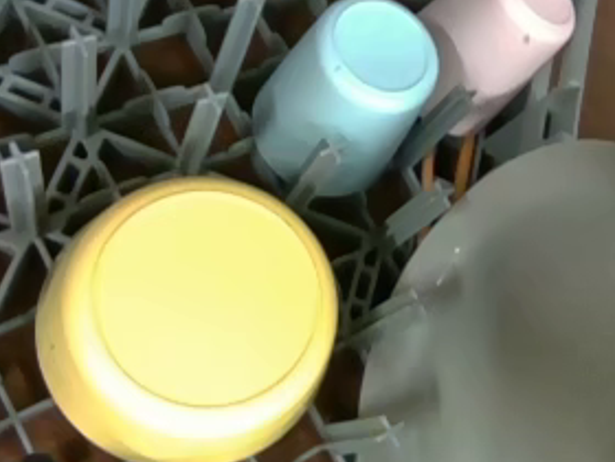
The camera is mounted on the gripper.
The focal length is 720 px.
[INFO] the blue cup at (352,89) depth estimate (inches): 11.7
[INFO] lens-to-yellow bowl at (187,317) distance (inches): 10.4
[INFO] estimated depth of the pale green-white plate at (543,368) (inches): 11.0
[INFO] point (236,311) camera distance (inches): 10.6
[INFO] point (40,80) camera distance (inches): 14.4
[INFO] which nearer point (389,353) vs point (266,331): point (266,331)
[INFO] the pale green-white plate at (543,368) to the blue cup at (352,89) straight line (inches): 5.5
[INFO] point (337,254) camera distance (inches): 15.2
